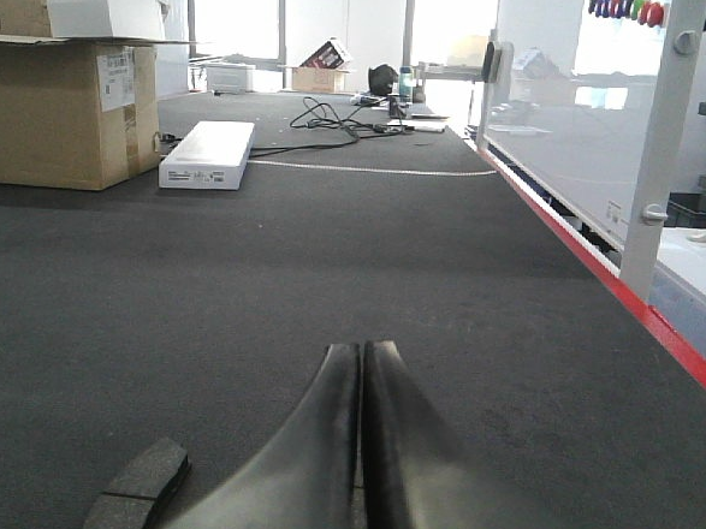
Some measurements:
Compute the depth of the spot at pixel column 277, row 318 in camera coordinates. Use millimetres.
~605 mm
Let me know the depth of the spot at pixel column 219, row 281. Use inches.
~27.1 in
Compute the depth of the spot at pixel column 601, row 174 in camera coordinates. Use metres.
~0.875 m
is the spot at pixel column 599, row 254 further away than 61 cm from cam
yes
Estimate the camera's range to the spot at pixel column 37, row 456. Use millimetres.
~400 mm
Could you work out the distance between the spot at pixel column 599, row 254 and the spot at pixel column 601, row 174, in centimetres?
~12.6 cm
